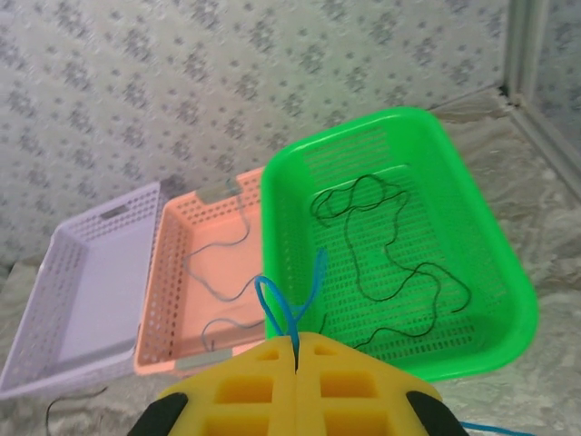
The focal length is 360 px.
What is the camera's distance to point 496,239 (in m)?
0.356

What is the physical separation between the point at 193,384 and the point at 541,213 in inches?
20.28

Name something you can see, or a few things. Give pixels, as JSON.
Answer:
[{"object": "thin blue wire", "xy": [285, 306]}]

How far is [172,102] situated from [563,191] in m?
0.597

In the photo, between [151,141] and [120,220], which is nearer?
[151,141]

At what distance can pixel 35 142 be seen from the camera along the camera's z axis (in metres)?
0.631

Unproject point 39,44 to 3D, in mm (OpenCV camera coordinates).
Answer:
(-365, -252, 508)

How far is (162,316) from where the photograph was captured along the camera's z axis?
527 mm

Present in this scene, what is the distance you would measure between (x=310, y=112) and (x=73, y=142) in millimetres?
435

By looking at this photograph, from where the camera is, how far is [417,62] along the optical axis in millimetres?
586

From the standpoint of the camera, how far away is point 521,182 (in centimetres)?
48.7

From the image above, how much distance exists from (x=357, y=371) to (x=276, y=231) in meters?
0.417

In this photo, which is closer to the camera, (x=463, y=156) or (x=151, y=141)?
(x=463, y=156)

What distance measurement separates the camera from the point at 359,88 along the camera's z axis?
0.614 m

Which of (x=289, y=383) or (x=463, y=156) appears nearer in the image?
(x=289, y=383)

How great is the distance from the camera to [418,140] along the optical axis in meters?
0.514

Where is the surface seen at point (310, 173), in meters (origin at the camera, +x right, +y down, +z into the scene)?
(0.032, -0.073, 0.585)

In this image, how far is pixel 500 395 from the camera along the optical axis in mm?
361
